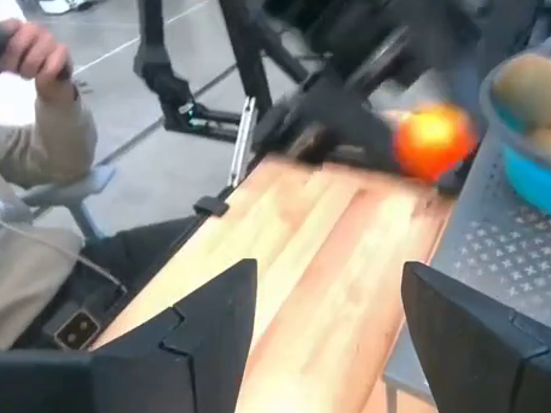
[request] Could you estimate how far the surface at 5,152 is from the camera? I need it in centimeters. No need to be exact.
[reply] 90 cm
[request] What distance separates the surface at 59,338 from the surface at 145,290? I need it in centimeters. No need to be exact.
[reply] 12 cm
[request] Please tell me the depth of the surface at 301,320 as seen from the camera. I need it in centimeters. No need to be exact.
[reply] 46 cm
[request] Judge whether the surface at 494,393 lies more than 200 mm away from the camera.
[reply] No
